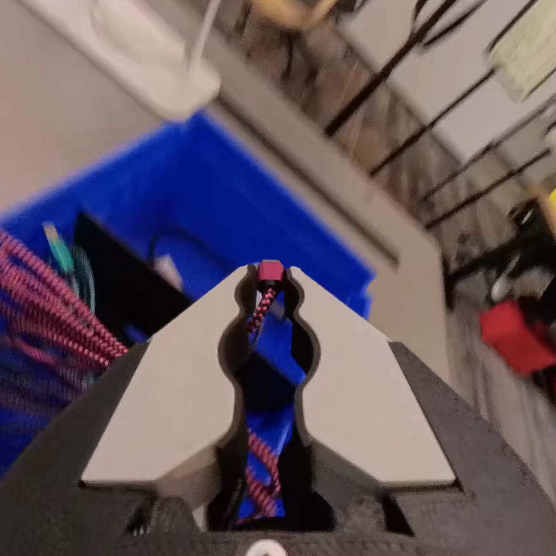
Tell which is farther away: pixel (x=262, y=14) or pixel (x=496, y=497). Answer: Probably pixel (x=262, y=14).
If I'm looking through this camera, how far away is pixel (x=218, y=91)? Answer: About 0.558 m from the camera.
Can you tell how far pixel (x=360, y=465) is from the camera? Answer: Roughly 0.064 m from the viewpoint.
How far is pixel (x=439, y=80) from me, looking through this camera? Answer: 4.142 m, roughly.
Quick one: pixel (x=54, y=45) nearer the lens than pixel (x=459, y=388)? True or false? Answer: True.
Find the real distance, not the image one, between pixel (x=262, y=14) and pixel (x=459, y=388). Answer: Roughly 2.912 m in a straight line.
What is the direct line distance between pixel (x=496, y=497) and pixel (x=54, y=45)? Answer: I'd say 0.508 m.
